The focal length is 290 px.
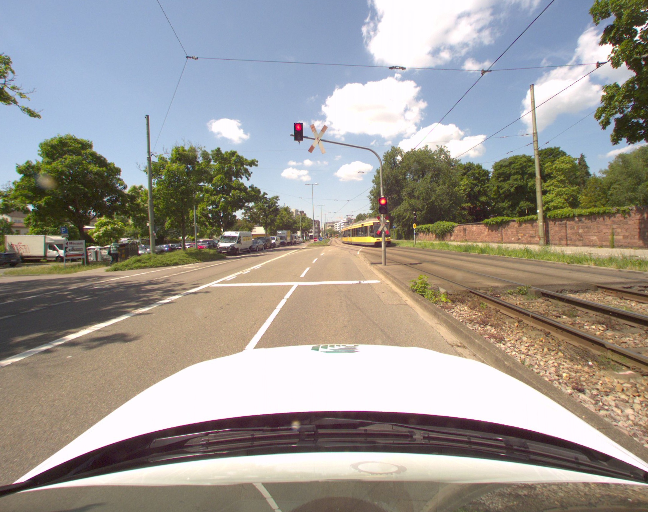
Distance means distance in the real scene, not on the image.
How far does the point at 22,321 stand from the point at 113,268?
14.2 m

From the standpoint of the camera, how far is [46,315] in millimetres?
6599

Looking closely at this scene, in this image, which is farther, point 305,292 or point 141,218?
point 141,218

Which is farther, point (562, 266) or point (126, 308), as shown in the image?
point (562, 266)

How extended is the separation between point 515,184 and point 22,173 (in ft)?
286

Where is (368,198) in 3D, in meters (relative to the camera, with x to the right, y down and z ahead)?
(9.48, -12.12, 60.72)

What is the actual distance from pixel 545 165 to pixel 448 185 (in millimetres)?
44205

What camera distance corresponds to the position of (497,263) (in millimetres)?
11824

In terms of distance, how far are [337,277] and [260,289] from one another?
113 inches

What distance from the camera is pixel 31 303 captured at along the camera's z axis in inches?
333

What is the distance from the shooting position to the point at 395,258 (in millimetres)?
16578

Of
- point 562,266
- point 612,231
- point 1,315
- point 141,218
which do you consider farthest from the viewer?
point 141,218

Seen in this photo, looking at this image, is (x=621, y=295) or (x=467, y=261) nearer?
(x=621, y=295)

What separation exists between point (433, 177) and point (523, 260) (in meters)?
41.8

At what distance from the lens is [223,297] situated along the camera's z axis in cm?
755

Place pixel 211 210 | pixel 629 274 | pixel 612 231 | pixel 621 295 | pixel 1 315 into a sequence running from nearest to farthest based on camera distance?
pixel 621 295 → pixel 1 315 → pixel 629 274 → pixel 612 231 → pixel 211 210

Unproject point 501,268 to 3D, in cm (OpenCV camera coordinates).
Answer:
(627, 43, 1016)

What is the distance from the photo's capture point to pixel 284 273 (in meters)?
12.2

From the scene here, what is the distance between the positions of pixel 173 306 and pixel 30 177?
2236 centimetres

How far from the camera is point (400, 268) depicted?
11454 mm

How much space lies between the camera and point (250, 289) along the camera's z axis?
341 inches

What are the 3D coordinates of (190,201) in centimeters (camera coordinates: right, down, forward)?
(-1073, -439, 2348)

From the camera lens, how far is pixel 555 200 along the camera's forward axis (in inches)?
2531
